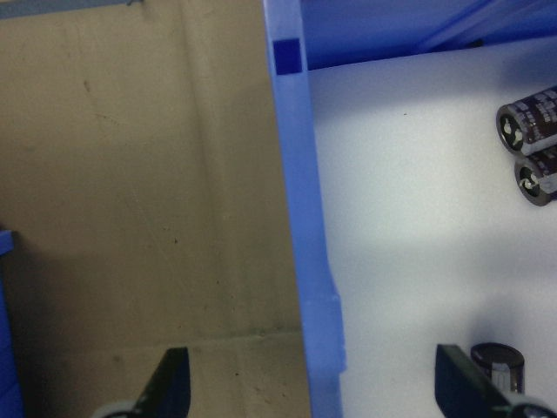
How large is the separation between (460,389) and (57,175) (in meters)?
0.259

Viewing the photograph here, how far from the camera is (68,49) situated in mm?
250

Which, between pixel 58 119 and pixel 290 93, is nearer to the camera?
pixel 290 93

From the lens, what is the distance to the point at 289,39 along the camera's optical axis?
125mm

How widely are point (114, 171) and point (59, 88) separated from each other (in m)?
0.061

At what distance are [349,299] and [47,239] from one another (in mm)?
207

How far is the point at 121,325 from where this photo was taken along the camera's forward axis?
0.928ft

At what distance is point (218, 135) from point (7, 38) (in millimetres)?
144

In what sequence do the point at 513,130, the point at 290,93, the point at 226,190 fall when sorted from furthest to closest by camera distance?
the point at 226,190 → the point at 513,130 → the point at 290,93

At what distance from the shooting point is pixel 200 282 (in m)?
0.276

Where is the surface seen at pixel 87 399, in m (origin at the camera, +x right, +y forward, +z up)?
(-0.143, 0.295, -0.140)

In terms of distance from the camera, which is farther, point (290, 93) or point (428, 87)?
point (428, 87)

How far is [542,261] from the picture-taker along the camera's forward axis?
0.261m

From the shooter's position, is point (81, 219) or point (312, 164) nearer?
point (312, 164)

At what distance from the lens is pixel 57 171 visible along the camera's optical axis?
26.4 cm

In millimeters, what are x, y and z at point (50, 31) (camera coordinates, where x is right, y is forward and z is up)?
(-143, 249, 110)

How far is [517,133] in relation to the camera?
22.5 cm

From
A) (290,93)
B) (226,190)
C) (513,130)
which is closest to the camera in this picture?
(290,93)

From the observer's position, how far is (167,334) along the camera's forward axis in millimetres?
284

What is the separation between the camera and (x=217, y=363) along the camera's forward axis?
0.288 metres

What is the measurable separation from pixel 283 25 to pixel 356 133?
136 millimetres

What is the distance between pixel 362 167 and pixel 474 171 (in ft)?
0.233

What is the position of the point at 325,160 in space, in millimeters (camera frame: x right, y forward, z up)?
(27, 254, 30)
